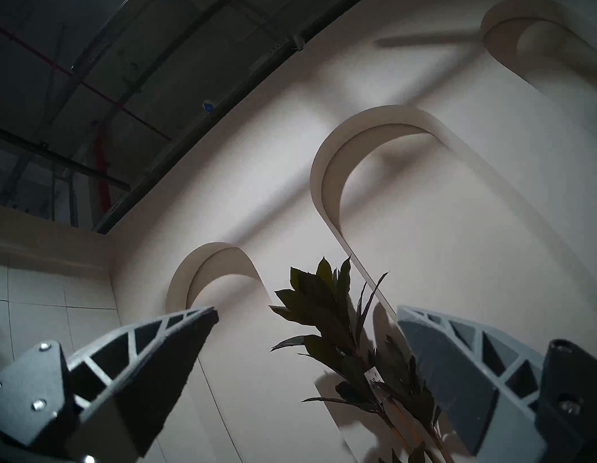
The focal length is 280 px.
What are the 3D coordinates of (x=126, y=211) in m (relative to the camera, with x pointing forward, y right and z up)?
(2.399, -1.548, 0.185)

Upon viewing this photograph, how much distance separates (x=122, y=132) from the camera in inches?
137.02

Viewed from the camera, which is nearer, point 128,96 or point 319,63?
point 319,63

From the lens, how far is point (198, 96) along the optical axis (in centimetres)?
357.6

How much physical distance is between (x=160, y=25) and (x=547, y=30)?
369.4 cm

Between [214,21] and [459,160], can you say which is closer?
[459,160]

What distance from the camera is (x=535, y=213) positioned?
106.0 centimetres

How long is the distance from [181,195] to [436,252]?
178.4cm

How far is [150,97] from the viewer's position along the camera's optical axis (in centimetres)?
335.9

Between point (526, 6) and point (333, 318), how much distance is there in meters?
2.271

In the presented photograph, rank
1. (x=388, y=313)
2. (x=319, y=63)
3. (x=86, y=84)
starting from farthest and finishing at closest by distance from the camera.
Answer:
(x=86, y=84) > (x=319, y=63) > (x=388, y=313)

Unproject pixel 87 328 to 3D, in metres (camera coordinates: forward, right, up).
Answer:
(1.699, -1.436, -0.652)

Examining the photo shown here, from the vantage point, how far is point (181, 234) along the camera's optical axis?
1959mm

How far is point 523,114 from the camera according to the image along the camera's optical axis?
1143mm

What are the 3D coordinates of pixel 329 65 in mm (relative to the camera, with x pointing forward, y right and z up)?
(1754, 204, 1104)

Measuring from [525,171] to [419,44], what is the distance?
0.997 metres

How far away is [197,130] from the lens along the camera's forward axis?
7.078 feet

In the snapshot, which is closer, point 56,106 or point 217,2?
point 56,106

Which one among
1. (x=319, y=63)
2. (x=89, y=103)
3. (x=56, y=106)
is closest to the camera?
(x=319, y=63)

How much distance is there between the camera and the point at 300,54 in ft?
6.264

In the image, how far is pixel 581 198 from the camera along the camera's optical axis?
95.1cm

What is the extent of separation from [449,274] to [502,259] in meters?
0.264

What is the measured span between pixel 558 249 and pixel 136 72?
4.256 metres
